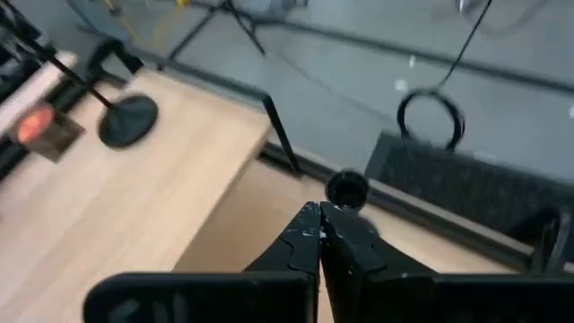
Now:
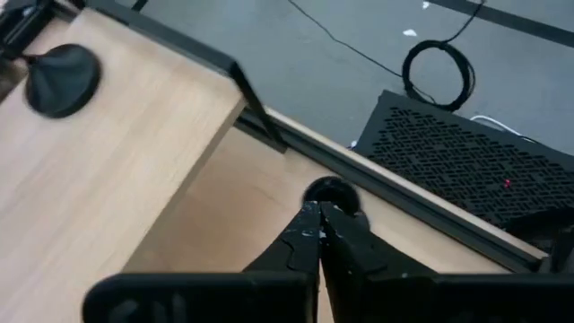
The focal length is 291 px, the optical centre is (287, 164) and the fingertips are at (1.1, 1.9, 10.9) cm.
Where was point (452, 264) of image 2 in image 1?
[455, 265]
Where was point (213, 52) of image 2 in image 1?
[250, 90]
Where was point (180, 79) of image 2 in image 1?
[221, 115]
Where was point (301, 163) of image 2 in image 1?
[315, 187]
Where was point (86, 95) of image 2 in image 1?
[144, 131]
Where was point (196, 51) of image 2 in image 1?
[238, 91]
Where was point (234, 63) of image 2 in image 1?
[267, 96]
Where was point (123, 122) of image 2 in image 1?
[173, 150]
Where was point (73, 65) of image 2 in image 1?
[137, 109]
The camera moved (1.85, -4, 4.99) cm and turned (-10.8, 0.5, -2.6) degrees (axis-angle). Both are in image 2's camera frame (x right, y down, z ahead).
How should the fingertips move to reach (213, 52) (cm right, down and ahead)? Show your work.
Same point in image 1: (250, 90)
Lens distortion: small
Without the rotation = (250, 90) rotated by (10.8, -0.5, 2.6) degrees = (250, 26)
Shift in x = 250 - 213 = 37 px
Pixels from centre = 250 - 287 = -37 px
Depth = (focal length · move right - pixels from centre · move ahead) / shift = (291 · 1.85 - (-37) · 4.99) / 37 = (538.35 - (-184.63)) / 37 = 722.98 / 37 = 19.5 cm
Right of the camera ≈ -5.1 cm
Down from the camera ≈ -7.6 cm
From the fingertips = (right, down, depth) - fingertips = (-5.1, -7.6, 19.5) - (1.1, 1.9, 10.9) = (-6.2, -9.5, 8.6) cm
Between the fingers? no
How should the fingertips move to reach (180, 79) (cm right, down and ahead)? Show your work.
Same point in image 1: (221, 115)
Lens distortion: small
Without the rotation = (221, 115) rotated by (10.8, -0.5, 2.6) degrees = (218, 53)
Shift in x = 218 - 180 = 38 px
Pixels from centre = 218 - 287 = -69 px
Depth = (focal length · move right - pixels from centre · move ahead) / shift = (291 · 1.85 - (-69) · 4.99) / 38 = (538.35 - (-344.31)) / 38 = 882.66 / 38 = 23.2 cm
Right of the camera = (x - centre x) · depth / focal length = (180 - 287) · 23.2 / 291 = -8.5 cm
Down from the camera = (y - centre y) · depth / focal length = (79 - 164) · 23.2 / 291 = -6.8 cm
From the fingertips = (right, down, depth) - fingertips = (-8.5, -6.8, 23.2) - (1.1, 1.9, 10.9) = (-9.6, -8.7, 12.3) cm
Between the fingers? no
